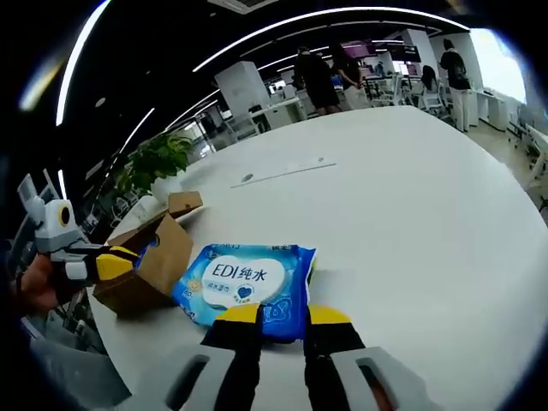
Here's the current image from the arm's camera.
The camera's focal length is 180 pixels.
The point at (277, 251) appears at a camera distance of 20.7cm.
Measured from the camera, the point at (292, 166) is 45.2cm away.
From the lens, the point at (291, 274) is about 17.8cm away.
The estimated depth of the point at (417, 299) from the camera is 13.0cm.
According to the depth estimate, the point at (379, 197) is 25.4cm from the camera.
